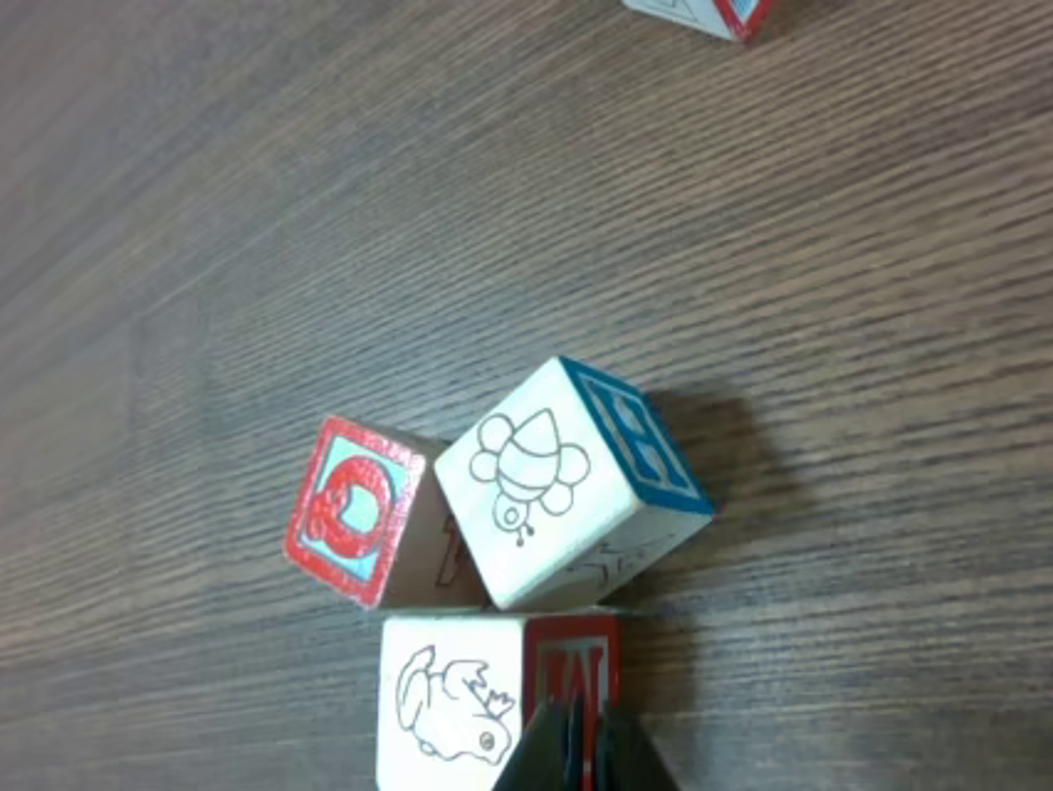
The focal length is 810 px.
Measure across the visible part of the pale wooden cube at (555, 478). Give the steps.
True span ≈ 3.7 cm
Endpoints: (502, 402), (625, 579)
Apparent span = √((625 − 502)² + (579 − 402)²) = 216 px
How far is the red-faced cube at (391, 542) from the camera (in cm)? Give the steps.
True span ≈ 3.0 cm
Endpoints: (376, 607), (417, 439)
Apparent span = √((417 − 376)² + (607 − 439)²) = 173 px
Distance = focal length × true span / apparent span = 810 × 3.0 / 173 = 14.0 cm
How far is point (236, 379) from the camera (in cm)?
22.5
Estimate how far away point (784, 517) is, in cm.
13.5
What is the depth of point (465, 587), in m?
0.16
